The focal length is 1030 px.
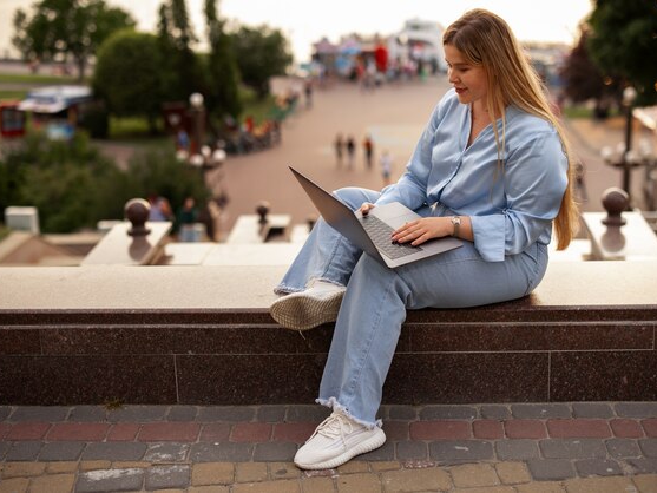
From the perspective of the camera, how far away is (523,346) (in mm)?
4269

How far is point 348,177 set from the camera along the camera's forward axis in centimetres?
3306

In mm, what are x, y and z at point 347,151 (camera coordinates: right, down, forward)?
(682, -3431, 37184)

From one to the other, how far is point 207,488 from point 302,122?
4399 cm

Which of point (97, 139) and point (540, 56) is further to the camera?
point (540, 56)

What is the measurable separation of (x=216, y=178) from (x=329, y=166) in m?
5.96

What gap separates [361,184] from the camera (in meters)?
31.7

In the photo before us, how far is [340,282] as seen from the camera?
415 centimetres

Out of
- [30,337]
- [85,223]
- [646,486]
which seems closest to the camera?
[646,486]

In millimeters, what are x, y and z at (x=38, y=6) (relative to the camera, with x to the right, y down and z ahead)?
(-17232, -14255, 61215)

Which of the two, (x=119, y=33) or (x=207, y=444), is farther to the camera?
(x=119, y=33)

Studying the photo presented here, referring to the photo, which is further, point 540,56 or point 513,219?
point 540,56

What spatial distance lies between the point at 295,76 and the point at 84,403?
58.8 m

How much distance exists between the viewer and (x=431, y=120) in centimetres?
438

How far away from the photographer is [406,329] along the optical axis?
4237mm

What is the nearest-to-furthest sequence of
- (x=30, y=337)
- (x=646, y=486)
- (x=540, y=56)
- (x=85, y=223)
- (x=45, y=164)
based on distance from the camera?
(x=646, y=486)
(x=30, y=337)
(x=85, y=223)
(x=45, y=164)
(x=540, y=56)

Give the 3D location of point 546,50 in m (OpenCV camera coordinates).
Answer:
(15.49, -13.94, 72.98)

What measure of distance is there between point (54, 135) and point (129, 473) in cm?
3628

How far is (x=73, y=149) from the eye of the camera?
92.3 ft

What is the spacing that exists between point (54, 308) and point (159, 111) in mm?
38106

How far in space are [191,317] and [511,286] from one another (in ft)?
4.35

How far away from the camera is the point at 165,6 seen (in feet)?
127

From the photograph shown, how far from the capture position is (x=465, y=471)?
379 centimetres
